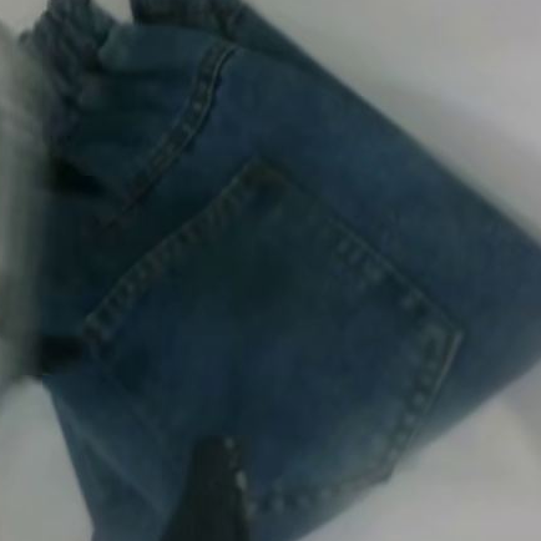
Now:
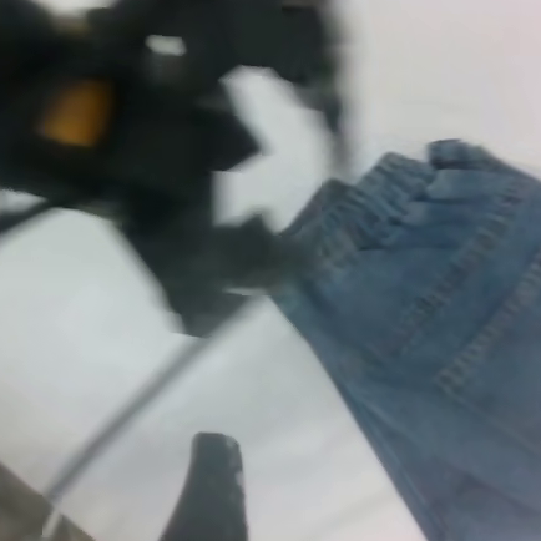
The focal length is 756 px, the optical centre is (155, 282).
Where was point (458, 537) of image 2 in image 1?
out of view
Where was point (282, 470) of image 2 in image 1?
out of view
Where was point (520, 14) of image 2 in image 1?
out of view
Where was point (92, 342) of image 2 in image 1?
out of view
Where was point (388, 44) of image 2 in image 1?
out of view
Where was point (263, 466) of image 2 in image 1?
out of view
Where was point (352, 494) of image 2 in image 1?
out of view
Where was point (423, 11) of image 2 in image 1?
out of view
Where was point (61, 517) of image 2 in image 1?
out of view
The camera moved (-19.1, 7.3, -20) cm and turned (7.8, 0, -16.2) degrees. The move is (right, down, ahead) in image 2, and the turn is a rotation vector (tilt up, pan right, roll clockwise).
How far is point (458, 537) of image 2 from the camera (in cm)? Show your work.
Match in image 1: out of view, so can't triangulate
Depth by eye ≈ 49.2 cm
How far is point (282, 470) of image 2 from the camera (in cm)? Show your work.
Match in image 1: out of view, so can't triangulate
Depth by eye ≈ 56.7 cm
